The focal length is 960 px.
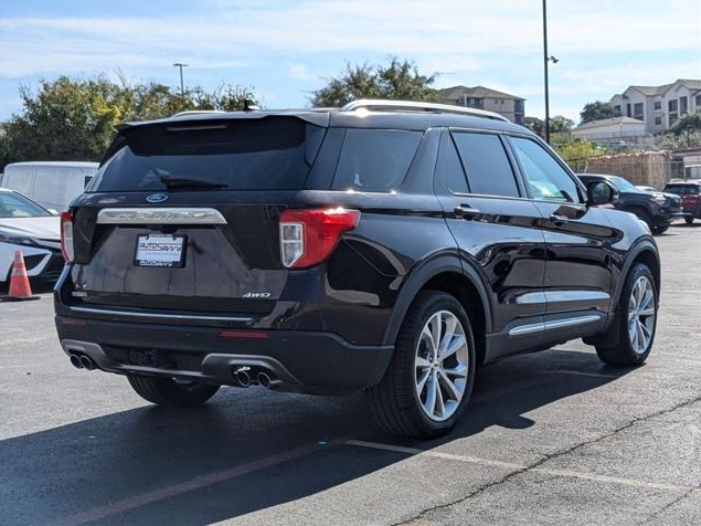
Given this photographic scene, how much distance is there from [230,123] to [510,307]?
2.15m

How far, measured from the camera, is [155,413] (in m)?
6.35

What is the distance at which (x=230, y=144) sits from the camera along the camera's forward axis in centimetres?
521

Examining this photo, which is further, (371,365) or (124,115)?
(124,115)

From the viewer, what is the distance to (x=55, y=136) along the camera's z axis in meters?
38.3

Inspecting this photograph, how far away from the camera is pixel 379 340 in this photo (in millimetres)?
4969

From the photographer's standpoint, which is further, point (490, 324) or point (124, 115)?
point (124, 115)

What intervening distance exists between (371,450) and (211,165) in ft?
5.92

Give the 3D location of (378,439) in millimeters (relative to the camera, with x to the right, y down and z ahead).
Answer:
(161, 1028, 5622)

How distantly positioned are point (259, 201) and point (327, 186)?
356mm

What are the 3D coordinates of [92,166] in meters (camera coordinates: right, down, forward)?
(-4.97, -1.86, 18.53)

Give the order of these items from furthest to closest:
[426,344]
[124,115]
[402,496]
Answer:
[124,115] → [426,344] → [402,496]

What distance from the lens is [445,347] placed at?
5.60m

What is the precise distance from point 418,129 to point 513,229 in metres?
0.98

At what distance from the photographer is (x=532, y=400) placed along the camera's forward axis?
6.58 m

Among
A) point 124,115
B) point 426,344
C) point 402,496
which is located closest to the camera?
point 402,496

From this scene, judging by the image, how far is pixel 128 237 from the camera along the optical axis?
5265 millimetres

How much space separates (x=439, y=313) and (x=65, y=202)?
14.5 meters

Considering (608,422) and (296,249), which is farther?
(608,422)

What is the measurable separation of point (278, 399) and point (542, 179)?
243 cm

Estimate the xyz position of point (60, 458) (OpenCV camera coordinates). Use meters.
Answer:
(-1.61, 1.08, 5.35)

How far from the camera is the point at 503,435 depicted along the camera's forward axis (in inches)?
222

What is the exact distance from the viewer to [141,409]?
6496 mm
